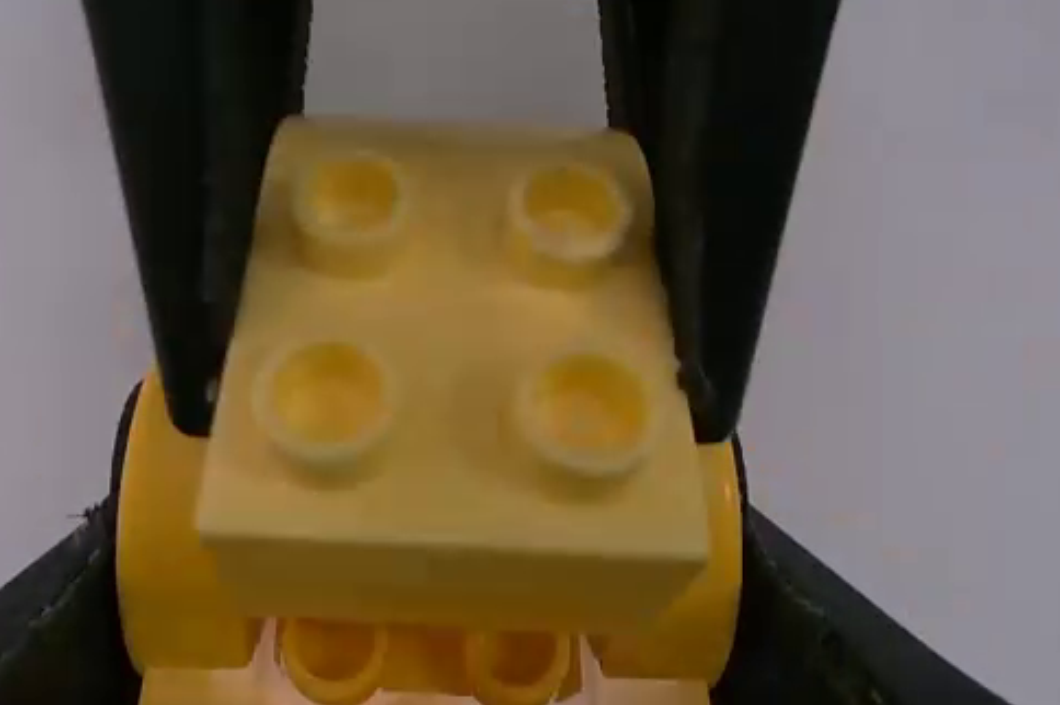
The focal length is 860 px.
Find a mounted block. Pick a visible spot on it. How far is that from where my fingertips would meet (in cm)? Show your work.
Where the fingertips would meet: pixel (415, 550), depth ≈ 9.5 cm
Mounted block: pixel (452, 441), depth ≈ 5.8 cm
Forward = object depth - fingertip depth = 5.8 - 9.5 = -3.7 cm
Right of the fingertips ≈ 0.2 cm
Down from the fingertips ≈ -2.1 cm
Total distance = sqrt(forward^2 + right^2 + down^2) = sqrt((-3.7)^2 + 0.2^2 + (-2.1)^2) = 4.3 cm
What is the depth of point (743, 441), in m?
0.11
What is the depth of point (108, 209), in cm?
13.4
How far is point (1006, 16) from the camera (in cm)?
15.5
